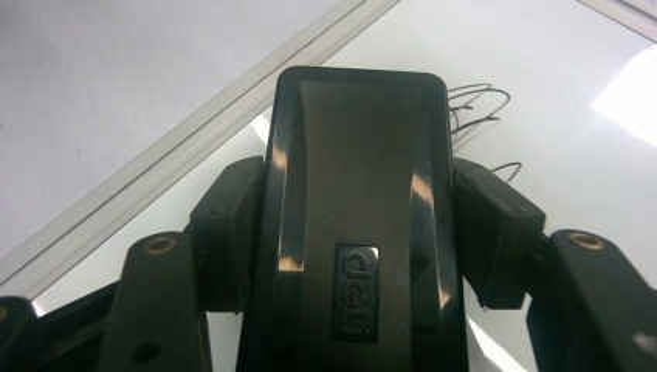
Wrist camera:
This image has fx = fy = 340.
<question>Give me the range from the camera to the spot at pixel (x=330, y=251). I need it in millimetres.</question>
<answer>Estimated at 75 millimetres.</answer>
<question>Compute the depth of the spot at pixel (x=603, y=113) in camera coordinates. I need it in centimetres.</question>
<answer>The depth is 12.5 centimetres.</answer>
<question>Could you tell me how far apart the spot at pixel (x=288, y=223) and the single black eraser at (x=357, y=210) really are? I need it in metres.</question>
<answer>0.016 metres</answer>
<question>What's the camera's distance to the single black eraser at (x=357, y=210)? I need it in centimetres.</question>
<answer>That's 7.9 centimetres.</answer>
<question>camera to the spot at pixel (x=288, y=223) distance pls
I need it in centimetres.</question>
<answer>About 7.8 centimetres.</answer>
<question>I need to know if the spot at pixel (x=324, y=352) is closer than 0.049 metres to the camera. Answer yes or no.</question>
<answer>No</answer>
